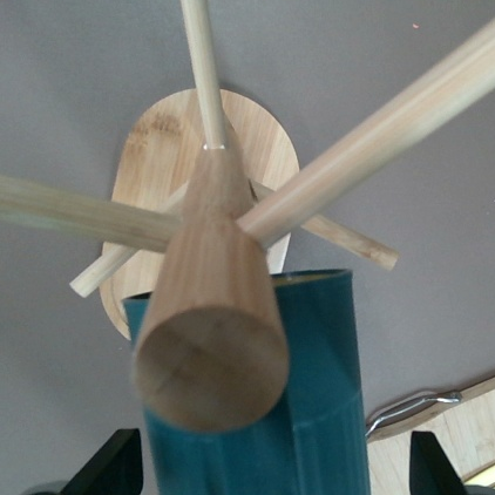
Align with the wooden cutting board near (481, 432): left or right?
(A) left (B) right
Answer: B
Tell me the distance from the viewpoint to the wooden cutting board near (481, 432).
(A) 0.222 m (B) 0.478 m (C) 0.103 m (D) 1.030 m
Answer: B
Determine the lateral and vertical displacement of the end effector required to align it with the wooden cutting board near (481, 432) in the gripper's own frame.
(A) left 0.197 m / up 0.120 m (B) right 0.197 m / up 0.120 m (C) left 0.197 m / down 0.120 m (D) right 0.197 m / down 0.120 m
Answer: D
